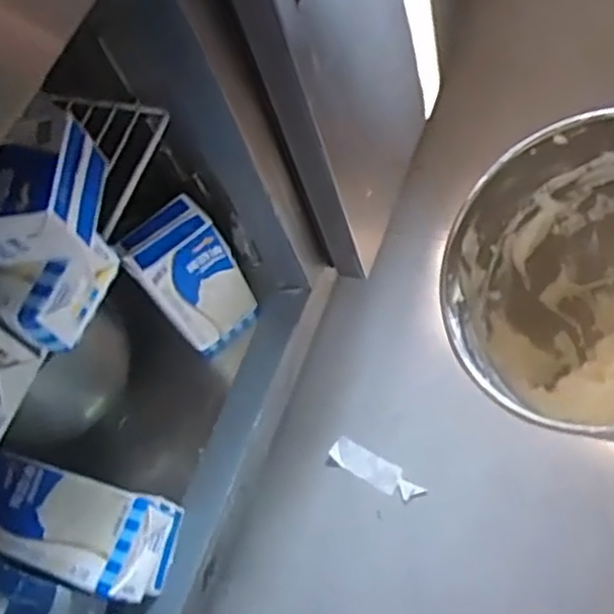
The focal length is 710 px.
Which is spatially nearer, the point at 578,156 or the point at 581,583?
the point at 578,156

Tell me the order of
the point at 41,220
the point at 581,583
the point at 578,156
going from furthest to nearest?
the point at 581,583, the point at 578,156, the point at 41,220

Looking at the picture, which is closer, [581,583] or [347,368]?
[581,583]

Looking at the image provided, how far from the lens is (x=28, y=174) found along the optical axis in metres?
0.518

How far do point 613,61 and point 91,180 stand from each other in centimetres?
107.4

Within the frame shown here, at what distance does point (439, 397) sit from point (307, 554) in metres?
0.288

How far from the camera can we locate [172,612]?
29.73 inches

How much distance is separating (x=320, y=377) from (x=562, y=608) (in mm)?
446

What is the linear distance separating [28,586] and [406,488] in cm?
50.0

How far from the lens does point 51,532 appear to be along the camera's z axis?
2.329 feet

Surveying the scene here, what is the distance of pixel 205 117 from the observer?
0.738 meters

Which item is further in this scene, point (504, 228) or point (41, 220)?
point (504, 228)

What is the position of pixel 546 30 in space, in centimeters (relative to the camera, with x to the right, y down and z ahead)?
(43.8, -50.4, 130.6)

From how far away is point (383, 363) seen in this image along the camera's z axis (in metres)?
1.055

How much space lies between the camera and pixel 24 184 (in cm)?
51.5

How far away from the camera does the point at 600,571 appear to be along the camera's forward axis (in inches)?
34.73

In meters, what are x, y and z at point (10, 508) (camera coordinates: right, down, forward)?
(-0.303, 0.206, 0.733)

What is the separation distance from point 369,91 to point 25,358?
1.814 feet

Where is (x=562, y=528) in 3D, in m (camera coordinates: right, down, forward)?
(0.335, 0.290, 0.912)

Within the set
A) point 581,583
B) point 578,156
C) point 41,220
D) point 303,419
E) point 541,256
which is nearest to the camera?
point 41,220

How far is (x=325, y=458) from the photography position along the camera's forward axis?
3.282ft

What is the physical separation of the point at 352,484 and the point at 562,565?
0.952 feet

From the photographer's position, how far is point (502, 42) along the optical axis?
1306mm
